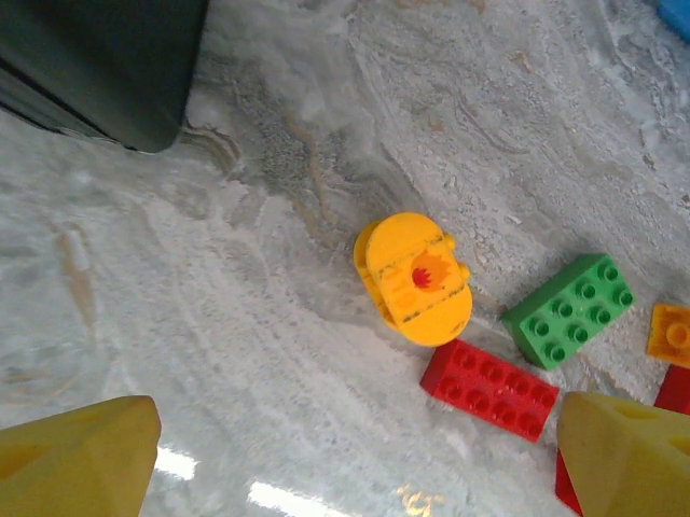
To push the green brick at <588, 295> toward the gripper, which side of it should your hand go on, right or left, as seen from the camera? Right
Which side of the frame, left or right, is free of the black case at <101, 69>? Right
